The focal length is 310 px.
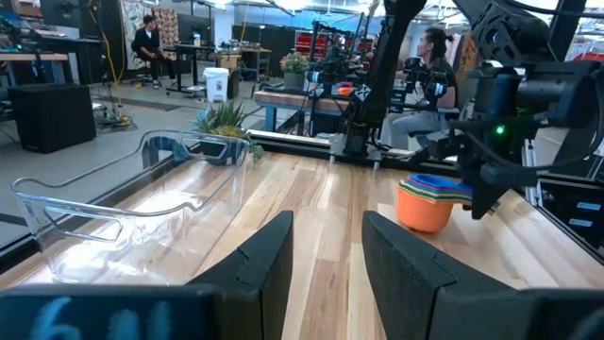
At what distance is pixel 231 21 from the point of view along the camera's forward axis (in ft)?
14.145

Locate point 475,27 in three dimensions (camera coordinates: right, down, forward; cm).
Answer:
(24.1, -20.4, 42.6)

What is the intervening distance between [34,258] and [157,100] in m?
4.598

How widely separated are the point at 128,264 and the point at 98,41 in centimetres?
431.4

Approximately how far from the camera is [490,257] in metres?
0.433

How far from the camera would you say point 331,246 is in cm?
42.4

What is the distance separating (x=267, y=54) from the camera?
14.229 feet

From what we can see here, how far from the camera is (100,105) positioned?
3606 millimetres

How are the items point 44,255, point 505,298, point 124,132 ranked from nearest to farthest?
point 505,298 < point 44,255 < point 124,132

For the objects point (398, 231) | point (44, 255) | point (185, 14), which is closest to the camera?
point (398, 231)

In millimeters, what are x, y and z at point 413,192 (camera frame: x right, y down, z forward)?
(164, 29, 458)

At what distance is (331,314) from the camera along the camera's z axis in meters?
0.313

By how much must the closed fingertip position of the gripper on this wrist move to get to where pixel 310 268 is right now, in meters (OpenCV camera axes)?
(-0.003, 0.099, 0.267)

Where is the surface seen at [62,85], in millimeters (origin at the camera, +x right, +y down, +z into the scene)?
(-2230, -804, 2793)

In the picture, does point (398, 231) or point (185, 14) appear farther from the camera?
point (185, 14)

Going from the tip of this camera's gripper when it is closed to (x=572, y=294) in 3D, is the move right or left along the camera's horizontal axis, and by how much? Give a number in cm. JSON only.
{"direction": "right", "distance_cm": 2.1}

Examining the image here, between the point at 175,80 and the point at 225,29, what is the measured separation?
3.583 feet

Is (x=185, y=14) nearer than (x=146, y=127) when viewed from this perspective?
No

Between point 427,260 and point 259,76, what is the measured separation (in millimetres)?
4599

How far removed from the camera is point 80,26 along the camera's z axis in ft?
11.628

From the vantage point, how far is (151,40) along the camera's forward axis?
4125 millimetres

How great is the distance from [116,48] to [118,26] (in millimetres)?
269

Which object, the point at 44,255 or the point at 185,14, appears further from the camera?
the point at 185,14

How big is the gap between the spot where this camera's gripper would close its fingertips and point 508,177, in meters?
0.351

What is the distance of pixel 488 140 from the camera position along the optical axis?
0.412m

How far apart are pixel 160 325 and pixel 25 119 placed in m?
3.518

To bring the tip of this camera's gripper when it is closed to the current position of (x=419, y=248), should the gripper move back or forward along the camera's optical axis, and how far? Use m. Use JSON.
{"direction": "back", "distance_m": 0.033}
